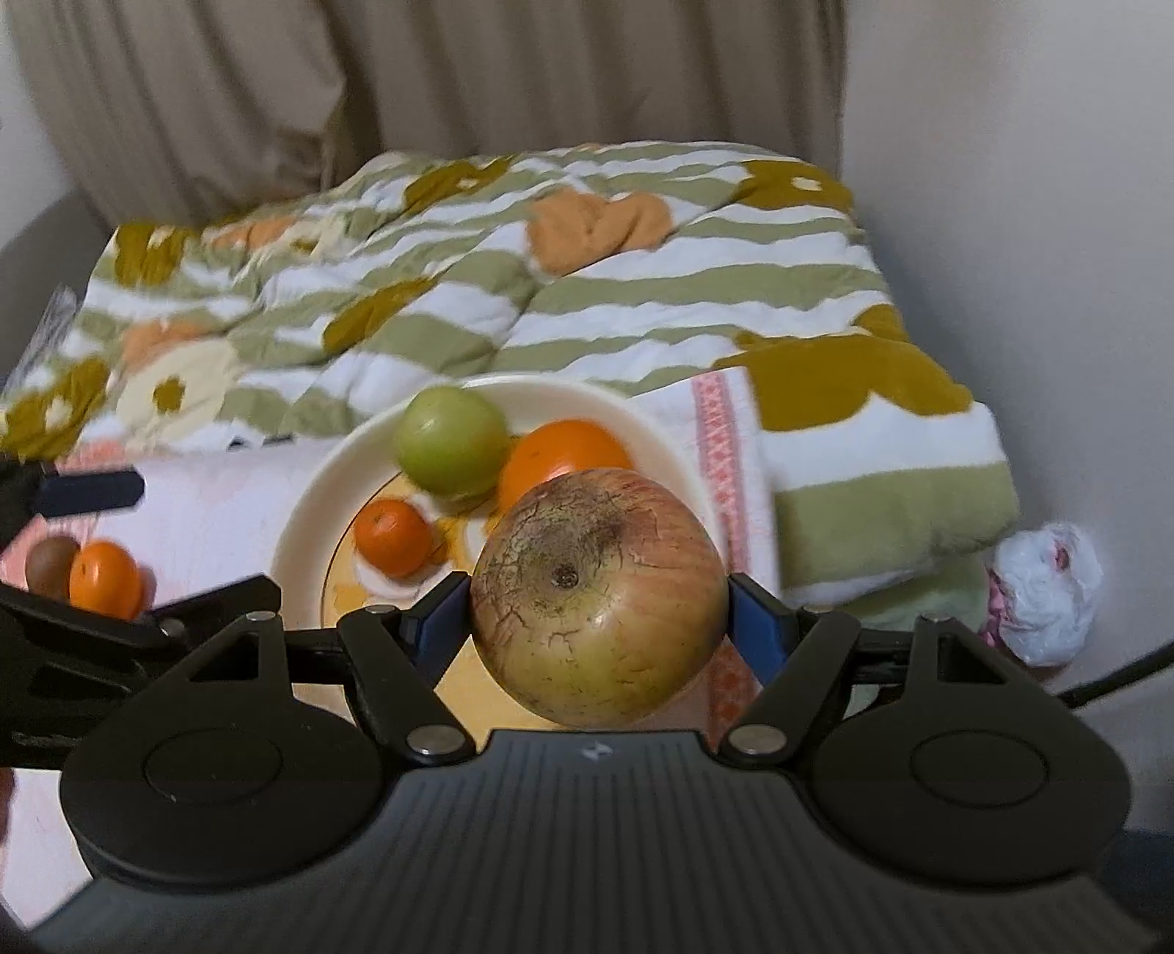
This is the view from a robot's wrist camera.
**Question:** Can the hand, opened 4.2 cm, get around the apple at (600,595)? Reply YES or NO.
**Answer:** NO.

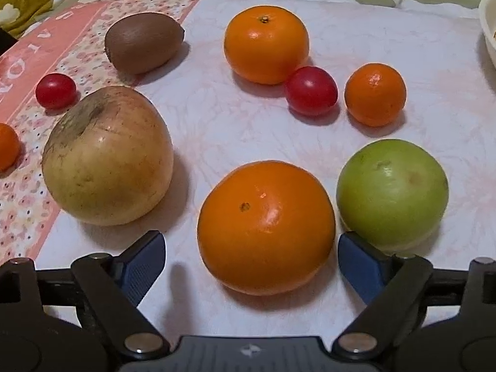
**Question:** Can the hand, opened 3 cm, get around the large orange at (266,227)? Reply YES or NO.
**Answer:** NO.

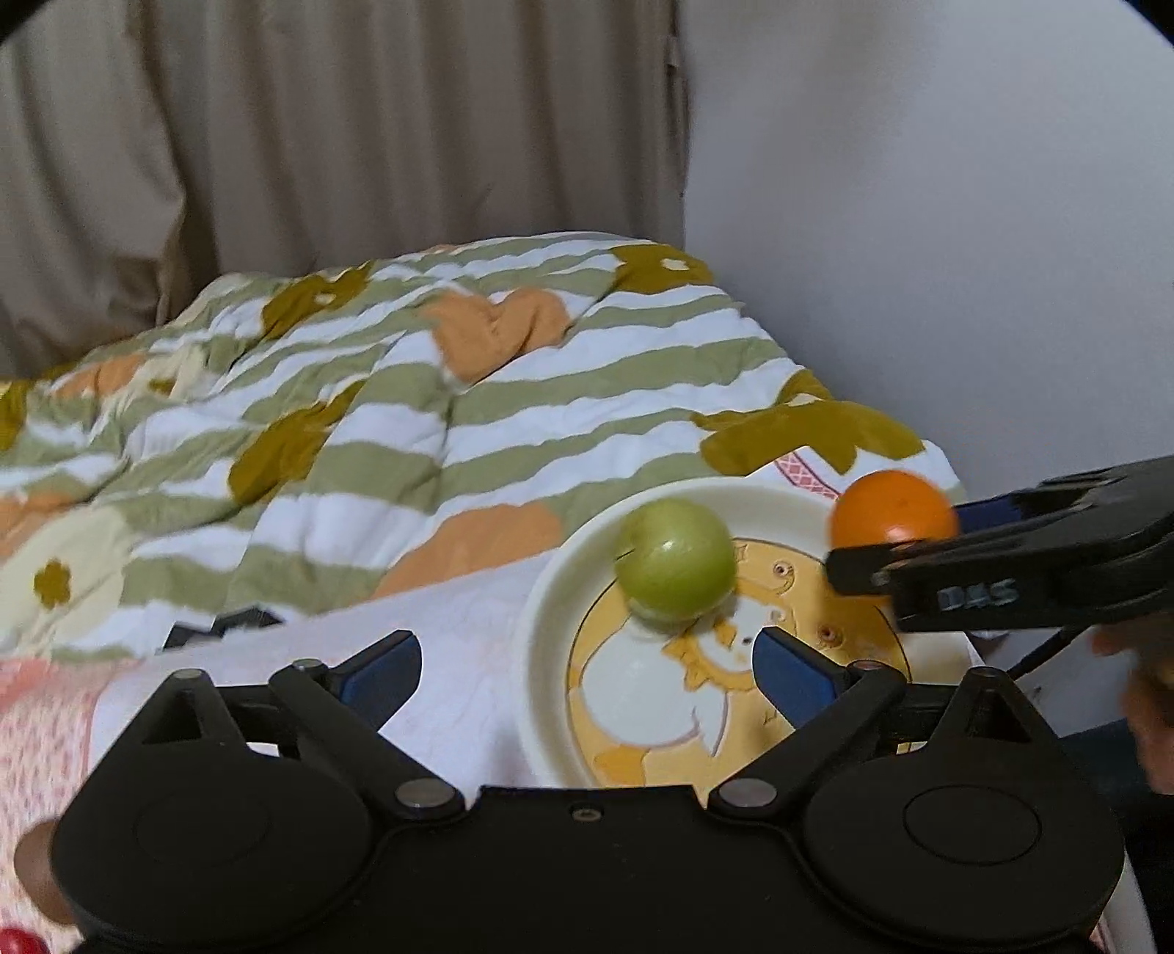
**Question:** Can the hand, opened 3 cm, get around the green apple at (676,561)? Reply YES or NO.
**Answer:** NO.

